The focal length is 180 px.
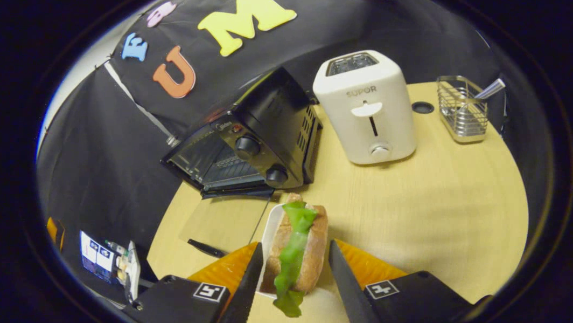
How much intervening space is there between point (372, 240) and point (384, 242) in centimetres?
1.7

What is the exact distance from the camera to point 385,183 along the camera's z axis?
229 mm

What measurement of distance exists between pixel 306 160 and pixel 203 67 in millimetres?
690

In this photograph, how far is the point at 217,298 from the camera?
49 millimetres

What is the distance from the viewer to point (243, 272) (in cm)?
8.6

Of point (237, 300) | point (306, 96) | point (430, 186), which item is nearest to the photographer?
point (237, 300)

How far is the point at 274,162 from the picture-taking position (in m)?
0.247

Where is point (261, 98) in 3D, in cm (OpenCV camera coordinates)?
(-3.6, -10.7, 24.0)

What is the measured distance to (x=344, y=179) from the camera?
27.8 centimetres

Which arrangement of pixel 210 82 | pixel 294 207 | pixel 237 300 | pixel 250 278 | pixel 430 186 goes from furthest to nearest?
pixel 210 82 > pixel 430 186 > pixel 294 207 > pixel 250 278 > pixel 237 300

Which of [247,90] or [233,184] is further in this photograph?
[233,184]

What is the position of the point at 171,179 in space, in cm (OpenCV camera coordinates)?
(-66.2, 9.9, 82.9)

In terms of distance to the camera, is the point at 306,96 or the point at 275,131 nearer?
the point at 275,131

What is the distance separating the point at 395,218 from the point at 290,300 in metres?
0.172

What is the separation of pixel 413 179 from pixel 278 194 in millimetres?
244

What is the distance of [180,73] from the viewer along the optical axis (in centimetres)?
62.9

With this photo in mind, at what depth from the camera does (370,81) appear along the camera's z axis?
0.517ft

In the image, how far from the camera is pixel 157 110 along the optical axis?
871mm

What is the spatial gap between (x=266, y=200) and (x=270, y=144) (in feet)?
0.522

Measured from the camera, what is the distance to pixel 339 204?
0.249 metres

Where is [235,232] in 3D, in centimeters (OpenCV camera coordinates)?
(-10.7, 16.5, 32.1)

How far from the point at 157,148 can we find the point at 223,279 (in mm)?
983
